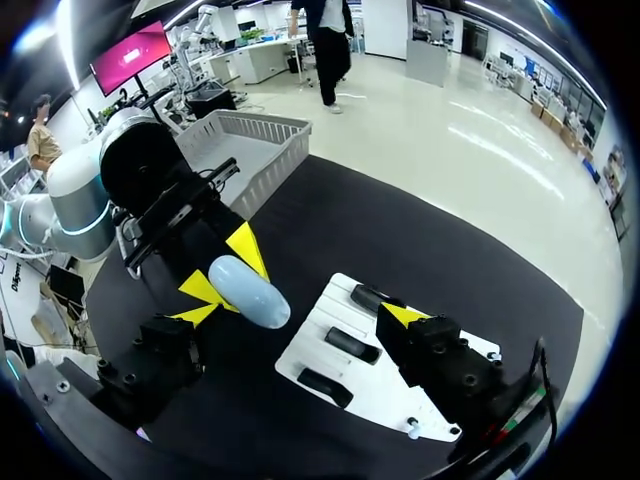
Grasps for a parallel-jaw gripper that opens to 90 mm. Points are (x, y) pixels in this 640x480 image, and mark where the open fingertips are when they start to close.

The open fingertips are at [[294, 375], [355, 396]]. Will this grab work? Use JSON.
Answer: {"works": true}

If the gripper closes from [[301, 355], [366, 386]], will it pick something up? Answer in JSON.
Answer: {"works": false, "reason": "blocked"}

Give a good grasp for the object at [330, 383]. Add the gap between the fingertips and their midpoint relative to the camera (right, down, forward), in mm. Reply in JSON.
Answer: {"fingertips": [[316, 398], [335, 370]], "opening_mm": 44, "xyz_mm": [21, 180, 204]}

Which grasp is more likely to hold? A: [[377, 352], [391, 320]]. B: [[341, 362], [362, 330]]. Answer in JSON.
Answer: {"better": "B", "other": "finger_hits_object"}

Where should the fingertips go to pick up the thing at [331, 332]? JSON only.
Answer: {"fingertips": [[342, 360], [360, 331]]}

